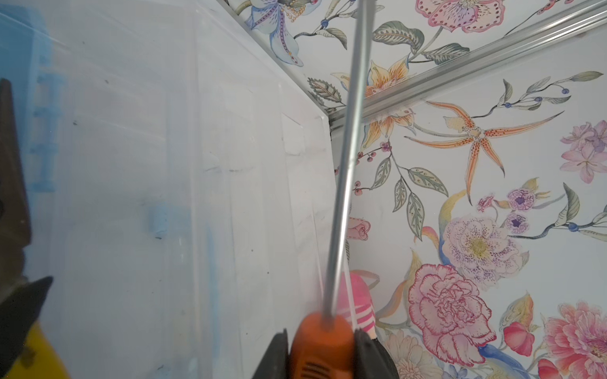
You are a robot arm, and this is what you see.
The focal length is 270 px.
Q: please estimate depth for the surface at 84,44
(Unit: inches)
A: 8.2 in
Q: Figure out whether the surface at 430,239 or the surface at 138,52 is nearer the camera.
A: the surface at 138,52
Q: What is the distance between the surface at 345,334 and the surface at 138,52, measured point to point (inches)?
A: 10.6 in
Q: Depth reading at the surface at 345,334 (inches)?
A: 3.3 in
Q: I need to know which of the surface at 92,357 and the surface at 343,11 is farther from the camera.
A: the surface at 343,11
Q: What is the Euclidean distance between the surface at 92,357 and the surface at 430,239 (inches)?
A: 19.4 in
